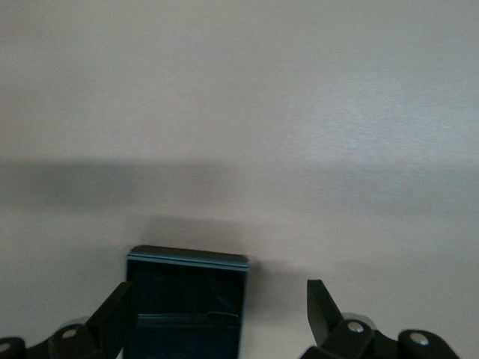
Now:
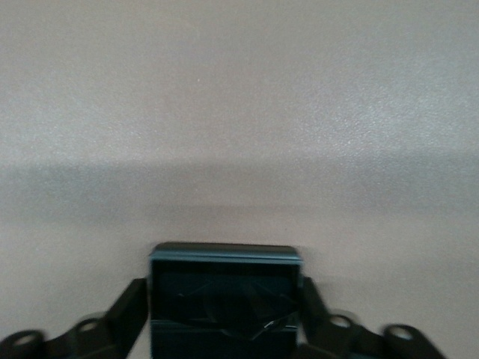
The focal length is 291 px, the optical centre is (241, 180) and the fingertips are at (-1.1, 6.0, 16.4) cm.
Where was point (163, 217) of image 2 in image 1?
[142, 218]
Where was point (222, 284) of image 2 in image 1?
[184, 281]
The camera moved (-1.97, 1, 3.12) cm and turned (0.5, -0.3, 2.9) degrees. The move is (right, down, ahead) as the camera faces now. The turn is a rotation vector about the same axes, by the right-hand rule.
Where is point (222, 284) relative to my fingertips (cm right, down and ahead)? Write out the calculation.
In image 1: (184, 281)
Lens distortion: small
With the camera's turn undone = (184, 281) rotated by (-0.5, 0.3, -2.9) degrees = (191, 286)
Parallax in x = 191 − 222 = -31 px
Pixels from centre = 191 − 241 = -50 px
Depth = (focal length × move right − pixels from centre × move ahead) / parallax = (291 × (-1.97) − (-50) × 3.12) / (-31) = (-573.27 − (-156)) / (-31) = -417.27 / (-31) = 13.5 cm
Right of the camera = (x − centre x) × depth / focal length = (222 − 241) × 13.5 / 291 = -0.9 cm
Down from the camera = (y − centre y) × depth / focal length = (284 − 180) × 13.5 / 291 = 4.8 cm
Offset = (right, down, depth) − fingertips = (-0.9, 4.8, 13.5) − (-1.1, 6.0, 16.4) = (0.2, -1.2, -2.9) cm
Is that point where the fingertips would close? maybe
